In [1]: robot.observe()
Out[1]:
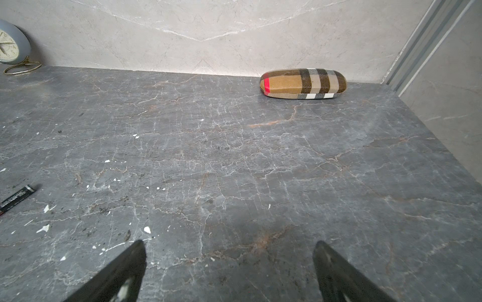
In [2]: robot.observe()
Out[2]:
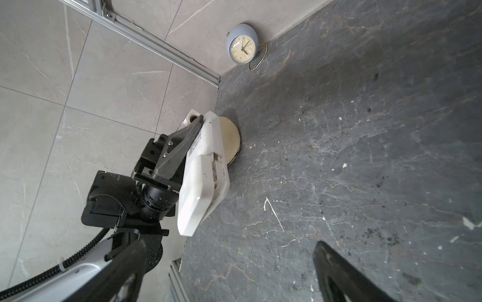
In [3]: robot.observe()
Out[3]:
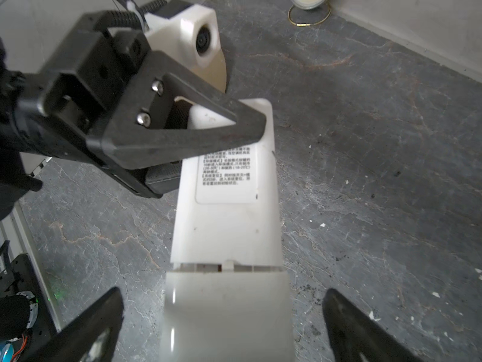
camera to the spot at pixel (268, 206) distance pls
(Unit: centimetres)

Roughly 9.9cm.

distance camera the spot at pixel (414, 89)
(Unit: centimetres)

Roughly 33.3cm.

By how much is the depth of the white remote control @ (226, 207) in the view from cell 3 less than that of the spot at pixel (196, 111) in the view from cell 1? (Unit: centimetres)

21.5cm.

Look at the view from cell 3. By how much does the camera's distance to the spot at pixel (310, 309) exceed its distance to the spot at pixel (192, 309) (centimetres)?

Roughly 19.1cm.

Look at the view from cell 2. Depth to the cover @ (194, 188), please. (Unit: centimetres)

Roughly 11.3cm.

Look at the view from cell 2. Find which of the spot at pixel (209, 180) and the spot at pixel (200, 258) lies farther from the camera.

The spot at pixel (200, 258).

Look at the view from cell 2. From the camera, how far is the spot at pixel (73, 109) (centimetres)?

Roughly 50.1cm.

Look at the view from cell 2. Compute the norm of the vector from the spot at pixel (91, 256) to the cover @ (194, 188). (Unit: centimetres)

Roughly 24.7cm.

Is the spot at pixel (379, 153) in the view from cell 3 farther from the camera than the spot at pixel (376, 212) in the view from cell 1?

Yep.

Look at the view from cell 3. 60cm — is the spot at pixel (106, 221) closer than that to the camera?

Yep.

